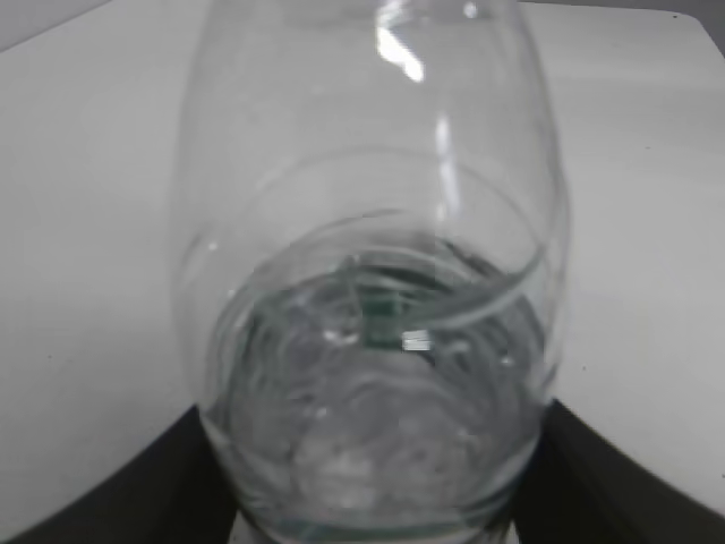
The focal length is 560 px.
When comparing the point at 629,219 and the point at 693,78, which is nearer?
the point at 629,219

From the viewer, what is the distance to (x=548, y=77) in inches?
16.57

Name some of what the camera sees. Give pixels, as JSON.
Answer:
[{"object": "bottle", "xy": [373, 282]}]

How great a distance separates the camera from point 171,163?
32.5cm

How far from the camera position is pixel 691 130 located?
353mm

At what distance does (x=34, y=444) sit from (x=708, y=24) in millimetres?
626

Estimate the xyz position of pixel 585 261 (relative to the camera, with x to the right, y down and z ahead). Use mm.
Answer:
(102, 4, 256)

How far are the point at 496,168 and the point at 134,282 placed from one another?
0.199m

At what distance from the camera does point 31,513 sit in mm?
168

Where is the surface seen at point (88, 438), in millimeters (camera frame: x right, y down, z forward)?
(-91, 61, 187)

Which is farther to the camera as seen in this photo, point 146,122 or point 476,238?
point 146,122

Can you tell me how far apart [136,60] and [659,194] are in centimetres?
39.2

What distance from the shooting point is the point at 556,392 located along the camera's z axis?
20.0 centimetres

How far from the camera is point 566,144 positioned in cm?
34.1

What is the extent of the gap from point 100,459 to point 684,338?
0.216 meters

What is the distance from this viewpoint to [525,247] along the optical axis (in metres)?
0.263

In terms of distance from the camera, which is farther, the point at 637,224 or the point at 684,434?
the point at 637,224

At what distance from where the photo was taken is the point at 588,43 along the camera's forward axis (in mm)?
477
